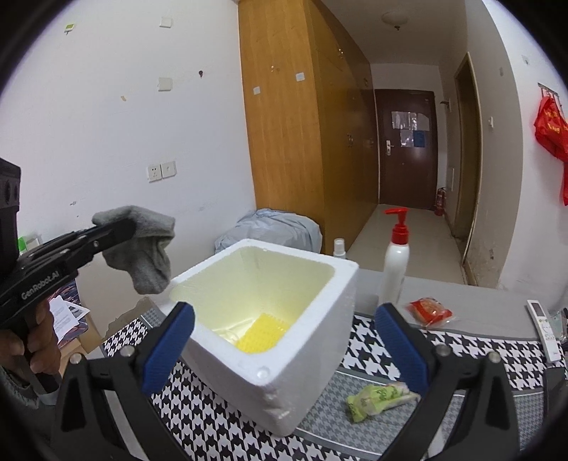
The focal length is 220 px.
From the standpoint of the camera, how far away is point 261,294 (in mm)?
337

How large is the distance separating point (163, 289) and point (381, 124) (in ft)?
12.72

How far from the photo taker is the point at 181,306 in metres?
0.10

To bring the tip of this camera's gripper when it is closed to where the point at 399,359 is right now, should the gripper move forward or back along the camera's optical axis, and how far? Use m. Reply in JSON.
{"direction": "back", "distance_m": 0.054}

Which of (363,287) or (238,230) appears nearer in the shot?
(363,287)

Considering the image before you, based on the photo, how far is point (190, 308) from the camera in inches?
4.10

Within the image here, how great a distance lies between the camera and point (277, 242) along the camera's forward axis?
1271mm

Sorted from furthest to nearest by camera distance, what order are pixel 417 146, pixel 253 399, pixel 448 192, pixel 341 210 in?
pixel 417 146 > pixel 448 192 > pixel 341 210 > pixel 253 399

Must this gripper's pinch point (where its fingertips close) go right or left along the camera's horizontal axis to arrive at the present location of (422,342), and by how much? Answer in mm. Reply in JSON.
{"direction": "right", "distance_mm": 55}

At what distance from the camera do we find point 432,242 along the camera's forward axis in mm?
2128

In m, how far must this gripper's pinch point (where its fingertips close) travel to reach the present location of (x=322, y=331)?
0.07

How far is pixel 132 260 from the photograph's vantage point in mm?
164

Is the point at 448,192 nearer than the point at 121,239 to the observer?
No

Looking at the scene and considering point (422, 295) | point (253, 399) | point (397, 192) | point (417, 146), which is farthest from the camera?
point (397, 192)

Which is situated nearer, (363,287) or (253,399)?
(253,399)

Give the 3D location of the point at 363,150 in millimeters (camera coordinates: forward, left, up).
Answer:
(2294, -932, 1078)

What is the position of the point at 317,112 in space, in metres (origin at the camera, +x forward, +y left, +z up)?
(1.187, -0.208, 0.813)

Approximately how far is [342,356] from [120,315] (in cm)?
119.9

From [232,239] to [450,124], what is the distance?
129.60 inches

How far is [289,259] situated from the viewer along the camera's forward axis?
0.907ft

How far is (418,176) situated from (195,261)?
11.519 ft

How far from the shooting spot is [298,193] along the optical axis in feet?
4.97

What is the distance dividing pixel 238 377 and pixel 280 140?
4.957ft

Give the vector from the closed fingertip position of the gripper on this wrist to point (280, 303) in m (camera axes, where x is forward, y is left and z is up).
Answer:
(0.189, 0.007, -0.057)

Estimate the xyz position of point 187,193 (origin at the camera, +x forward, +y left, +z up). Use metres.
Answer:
(1.194, 0.583, 0.286)

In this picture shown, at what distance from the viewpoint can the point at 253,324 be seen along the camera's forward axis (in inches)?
12.95

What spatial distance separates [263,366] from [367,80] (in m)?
3.57
